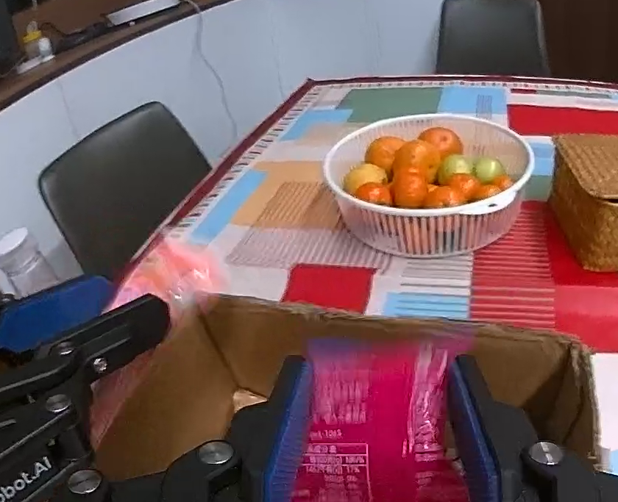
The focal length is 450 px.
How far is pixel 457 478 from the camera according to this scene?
0.094m

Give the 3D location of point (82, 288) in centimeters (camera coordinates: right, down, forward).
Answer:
(-9.4, 1.5, 17.2)

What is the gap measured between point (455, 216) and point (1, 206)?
935 millimetres

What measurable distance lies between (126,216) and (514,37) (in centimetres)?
133.1

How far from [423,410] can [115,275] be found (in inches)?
32.19

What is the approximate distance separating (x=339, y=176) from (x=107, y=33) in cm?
113.4

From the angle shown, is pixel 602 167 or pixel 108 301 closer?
pixel 108 301

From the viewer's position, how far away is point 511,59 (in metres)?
1.335

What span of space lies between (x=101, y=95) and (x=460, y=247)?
40.79 inches

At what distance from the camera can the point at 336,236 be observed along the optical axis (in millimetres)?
557

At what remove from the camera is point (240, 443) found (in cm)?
7.9

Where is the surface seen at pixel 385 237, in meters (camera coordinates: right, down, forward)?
(0.084, -0.015, 0.492)

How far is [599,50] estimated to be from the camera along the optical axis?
1793mm

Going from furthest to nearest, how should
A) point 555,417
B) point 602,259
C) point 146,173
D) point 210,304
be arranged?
point 146,173
point 602,259
point 210,304
point 555,417

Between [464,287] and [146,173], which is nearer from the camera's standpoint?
[464,287]

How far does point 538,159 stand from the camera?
62.0 centimetres

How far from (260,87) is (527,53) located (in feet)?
3.572

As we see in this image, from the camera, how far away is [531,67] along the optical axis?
1315mm

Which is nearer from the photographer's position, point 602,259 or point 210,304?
point 210,304

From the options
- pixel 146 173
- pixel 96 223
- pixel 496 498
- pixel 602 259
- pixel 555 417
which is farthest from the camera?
pixel 146 173

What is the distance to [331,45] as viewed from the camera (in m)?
1.838

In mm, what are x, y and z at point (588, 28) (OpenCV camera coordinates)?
(1353, -1133, 1753)

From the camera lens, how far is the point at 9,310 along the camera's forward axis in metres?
0.144
